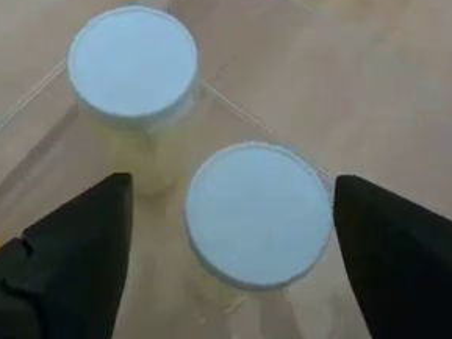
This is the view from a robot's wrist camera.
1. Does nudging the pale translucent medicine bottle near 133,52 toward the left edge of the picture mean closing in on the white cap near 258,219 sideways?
no
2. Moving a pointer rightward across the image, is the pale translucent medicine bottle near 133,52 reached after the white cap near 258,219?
no
